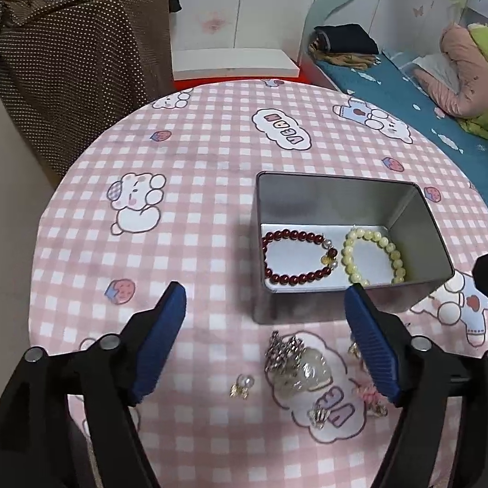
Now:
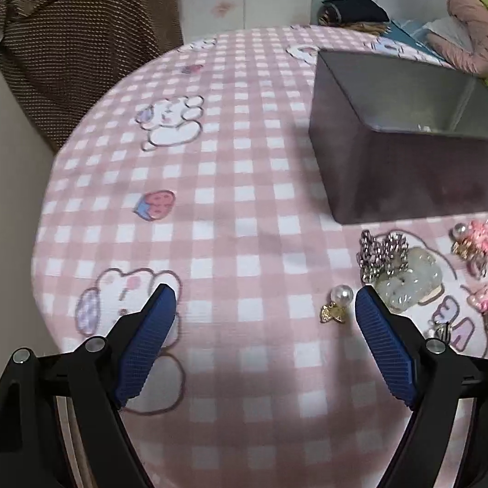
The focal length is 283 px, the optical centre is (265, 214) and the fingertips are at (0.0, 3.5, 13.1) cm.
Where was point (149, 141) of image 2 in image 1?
[117, 224]
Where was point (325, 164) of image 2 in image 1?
[254, 270]
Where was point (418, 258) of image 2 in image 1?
[313, 358]
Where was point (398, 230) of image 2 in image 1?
[304, 332]
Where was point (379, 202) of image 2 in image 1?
[293, 308]
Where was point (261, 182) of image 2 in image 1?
[201, 282]
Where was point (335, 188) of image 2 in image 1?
[255, 296]
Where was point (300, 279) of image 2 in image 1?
[220, 364]
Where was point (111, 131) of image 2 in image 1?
[86, 203]
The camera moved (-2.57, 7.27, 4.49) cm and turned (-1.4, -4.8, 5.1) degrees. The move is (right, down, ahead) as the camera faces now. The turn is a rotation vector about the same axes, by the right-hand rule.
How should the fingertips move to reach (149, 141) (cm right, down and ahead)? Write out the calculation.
Same point in image 1: (117, 224)
Lens distortion: too large to triangulate
Depth ≈ 20.6 cm
Right of the camera ≈ -9.2 cm
Down from the camera ≈ -5.8 cm
Offset = (right, down, depth) - fingertips = (-9.2, -5.8, 20.6) - (0.0, 3.5, 13.1) = (-9.2, -9.3, 7.5) cm
Would closing now pinch that exact spot? no
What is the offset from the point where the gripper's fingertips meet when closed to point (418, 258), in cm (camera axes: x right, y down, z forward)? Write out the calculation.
Same point in image 1: (313, 358)
Lens distortion: too large to triangulate
Depth ≈ 13.7 cm
Right of the camera ≈ 8.4 cm
Down from the camera ≈ 2.5 cm
Offset = (right, down, depth) - fingertips = (8.4, 2.5, 13.7) - (0.0, 3.5, 13.1) = (8.4, -1.0, 0.6) cm
Would closing now pinch that exact spot? no
